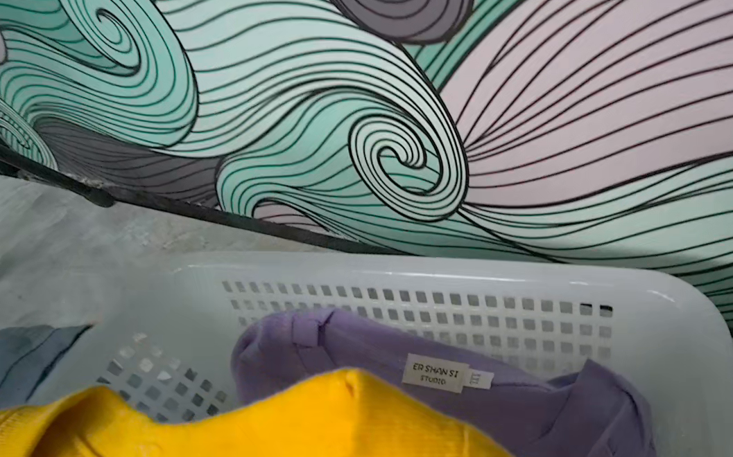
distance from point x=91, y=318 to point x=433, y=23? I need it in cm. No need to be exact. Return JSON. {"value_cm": 40}
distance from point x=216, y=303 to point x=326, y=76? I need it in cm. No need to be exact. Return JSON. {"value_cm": 18}
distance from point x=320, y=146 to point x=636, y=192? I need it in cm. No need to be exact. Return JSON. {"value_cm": 26}
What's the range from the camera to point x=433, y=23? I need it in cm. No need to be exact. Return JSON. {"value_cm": 29}
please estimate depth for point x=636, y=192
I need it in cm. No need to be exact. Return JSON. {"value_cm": 28}
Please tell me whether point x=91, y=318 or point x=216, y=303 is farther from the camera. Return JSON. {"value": "point x=91, y=318"}
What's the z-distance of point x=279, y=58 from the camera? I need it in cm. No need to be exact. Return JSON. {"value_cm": 39}
